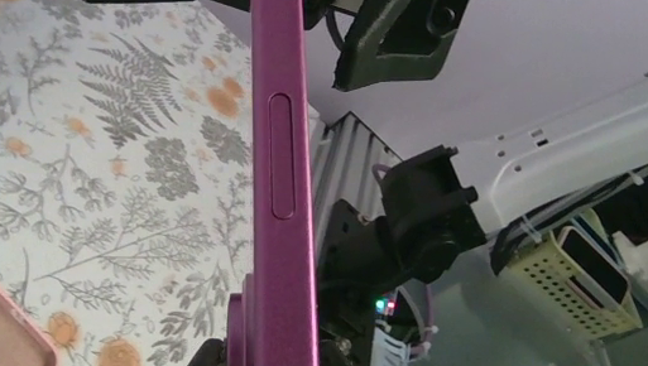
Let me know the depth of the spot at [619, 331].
89.9 cm from the camera.
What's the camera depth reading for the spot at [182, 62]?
Roughly 56.0 cm.
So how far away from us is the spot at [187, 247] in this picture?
41.4 cm or so.
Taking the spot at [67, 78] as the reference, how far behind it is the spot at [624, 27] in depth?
Roughly 25.0 cm farther from the camera.
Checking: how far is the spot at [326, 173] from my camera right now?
It's about 65.5 cm away.
